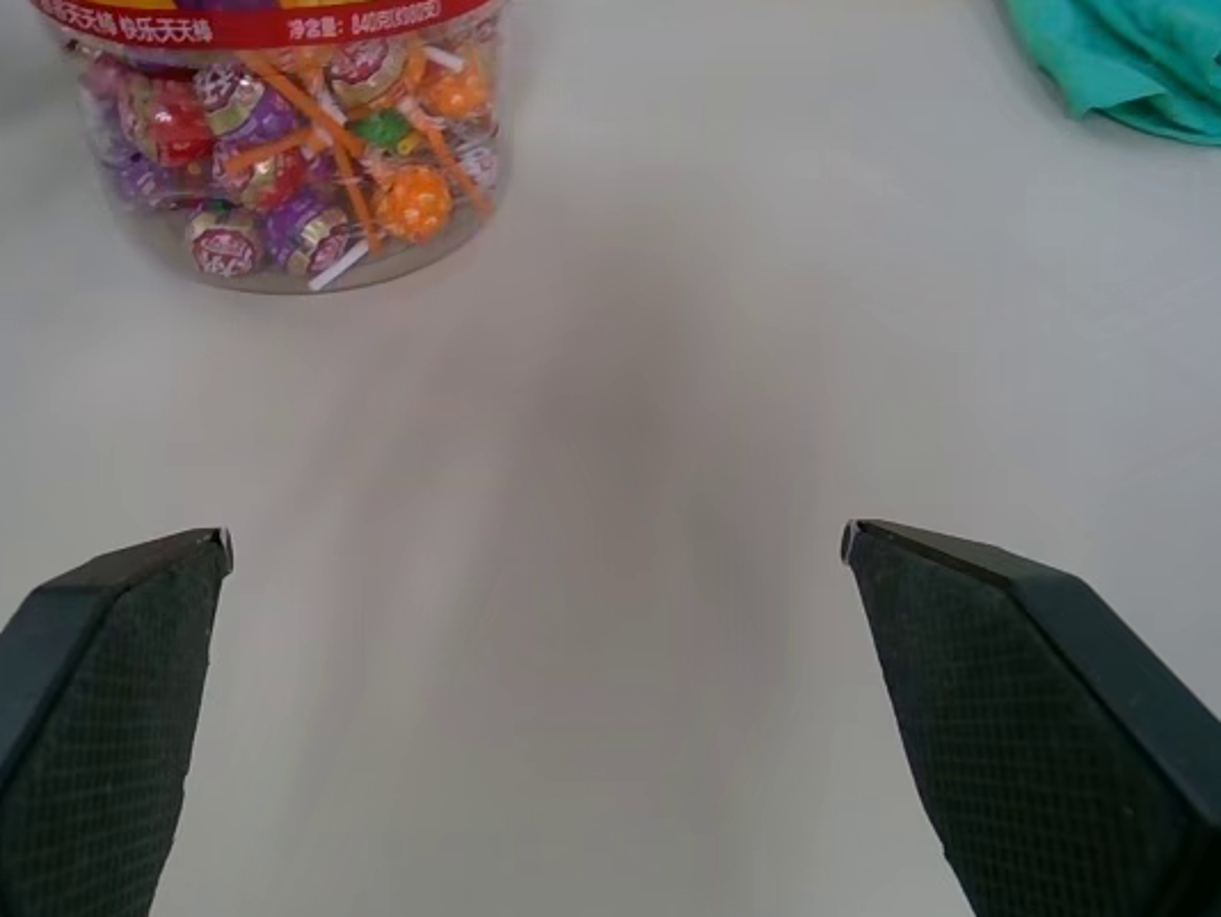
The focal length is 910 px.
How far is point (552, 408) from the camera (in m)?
0.26
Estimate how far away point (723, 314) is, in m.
0.29
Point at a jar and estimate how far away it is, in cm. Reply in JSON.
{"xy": [293, 108], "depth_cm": 23.3}
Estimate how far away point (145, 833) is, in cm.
7.6
